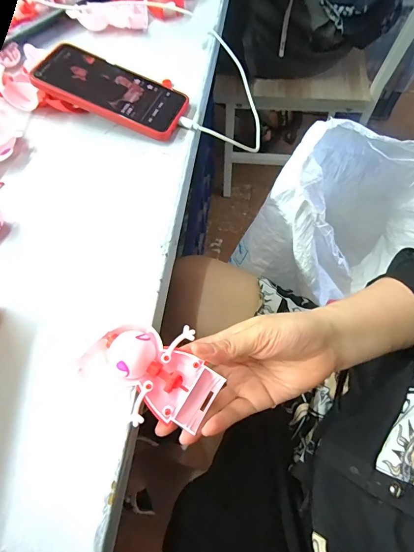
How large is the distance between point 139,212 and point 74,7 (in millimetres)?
337

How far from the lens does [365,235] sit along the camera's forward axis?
0.65 metres

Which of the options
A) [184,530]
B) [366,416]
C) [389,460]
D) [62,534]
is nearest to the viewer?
[62,534]

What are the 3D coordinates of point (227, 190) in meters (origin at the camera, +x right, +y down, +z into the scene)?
(0.077, -0.324, 1.234)

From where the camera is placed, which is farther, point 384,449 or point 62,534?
point 384,449

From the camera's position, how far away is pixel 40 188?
361 millimetres

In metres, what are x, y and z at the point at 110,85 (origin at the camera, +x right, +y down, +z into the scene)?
(-0.109, -0.215, 0.370)

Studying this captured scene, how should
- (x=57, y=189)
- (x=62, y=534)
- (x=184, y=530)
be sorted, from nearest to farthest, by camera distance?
1. (x=62, y=534)
2. (x=57, y=189)
3. (x=184, y=530)

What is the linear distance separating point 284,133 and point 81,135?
3.290 ft

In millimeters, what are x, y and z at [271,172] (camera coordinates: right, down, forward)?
(238, -384, 1215)

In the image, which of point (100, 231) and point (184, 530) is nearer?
point (100, 231)

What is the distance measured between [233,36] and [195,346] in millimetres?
852

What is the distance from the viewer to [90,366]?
245 millimetres

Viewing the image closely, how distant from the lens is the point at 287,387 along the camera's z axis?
0.875ft

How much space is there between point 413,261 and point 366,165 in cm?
21.2

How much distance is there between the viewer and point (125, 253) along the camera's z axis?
316 mm

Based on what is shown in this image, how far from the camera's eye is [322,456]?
1.000ft

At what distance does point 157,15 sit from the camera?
0.46m

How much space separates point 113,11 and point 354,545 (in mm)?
641

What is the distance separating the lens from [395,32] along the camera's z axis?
1.06 m

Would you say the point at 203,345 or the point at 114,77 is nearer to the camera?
the point at 203,345

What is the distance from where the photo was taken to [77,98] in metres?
0.35

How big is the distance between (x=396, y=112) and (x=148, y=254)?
4.942ft
